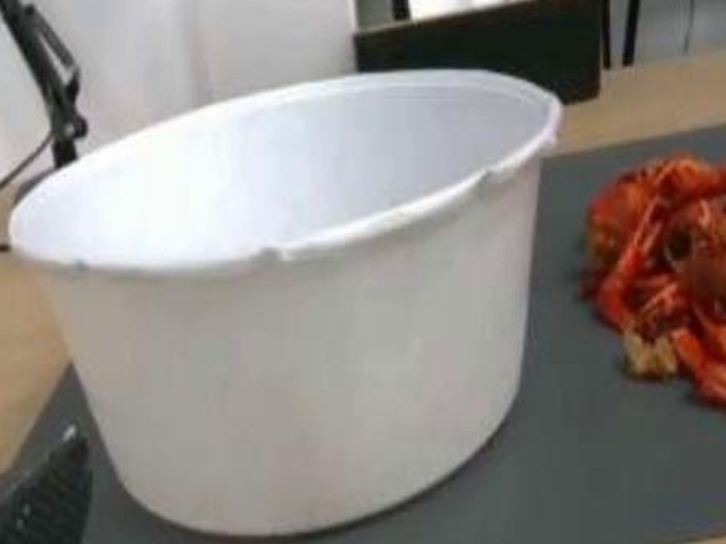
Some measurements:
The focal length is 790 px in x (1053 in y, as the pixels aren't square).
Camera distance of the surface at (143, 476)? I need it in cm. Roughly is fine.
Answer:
33 cm or so.
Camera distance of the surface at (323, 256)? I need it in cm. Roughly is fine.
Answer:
27 cm or so.
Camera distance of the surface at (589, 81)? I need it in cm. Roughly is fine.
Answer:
78 cm or so.
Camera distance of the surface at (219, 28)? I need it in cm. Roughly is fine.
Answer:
87 cm or so.
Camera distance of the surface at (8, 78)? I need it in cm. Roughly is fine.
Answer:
88 cm or so.
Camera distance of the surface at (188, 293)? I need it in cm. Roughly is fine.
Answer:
28 cm or so.
